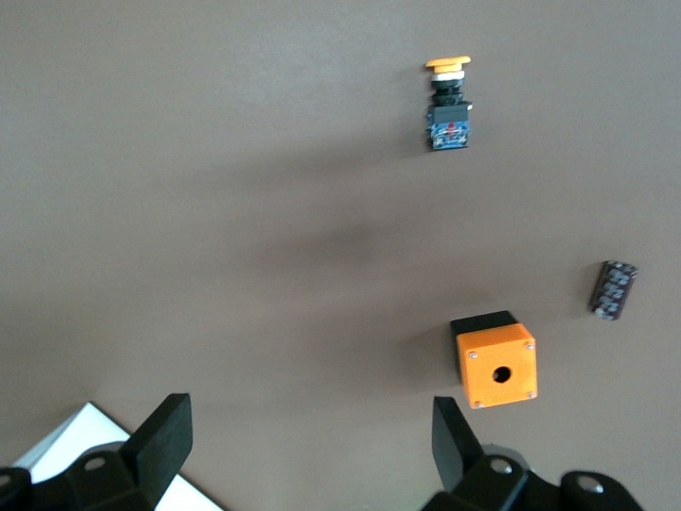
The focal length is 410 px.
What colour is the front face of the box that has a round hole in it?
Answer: The front face of the box is orange.
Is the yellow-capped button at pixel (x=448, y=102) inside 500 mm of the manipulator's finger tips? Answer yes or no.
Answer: Yes.
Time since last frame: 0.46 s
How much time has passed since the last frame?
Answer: 0.46 s have passed since the last frame.
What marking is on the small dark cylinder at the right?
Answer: Rows of pale, light-coloured marks
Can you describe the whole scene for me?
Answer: A plain grey-brown surface holds a push-button part with a yellow cap, a small dark cylinder and an orange and black box with a round hole. Black gripper parts reach in from the bottom edge, and a white object with a straight edge shows in the lower left. Soft shadows fall across the middle of the surface.
